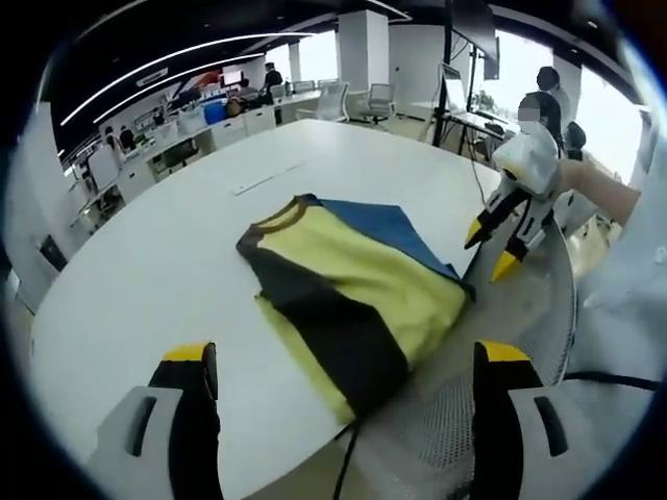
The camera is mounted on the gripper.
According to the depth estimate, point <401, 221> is 42 centimeters from the camera.
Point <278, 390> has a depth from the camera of 22 centimeters.
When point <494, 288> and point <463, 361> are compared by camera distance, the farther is point <494, 288>.
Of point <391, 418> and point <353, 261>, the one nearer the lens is point <391, 418>.
